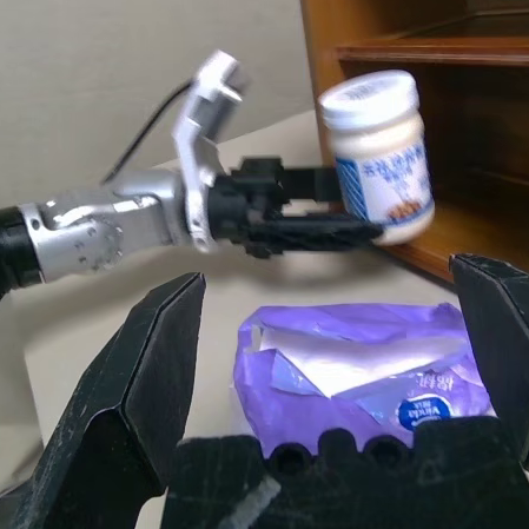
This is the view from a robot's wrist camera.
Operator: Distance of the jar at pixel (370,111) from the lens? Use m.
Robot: That's 0.27 m.
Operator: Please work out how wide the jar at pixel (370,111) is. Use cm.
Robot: About 6 cm across.
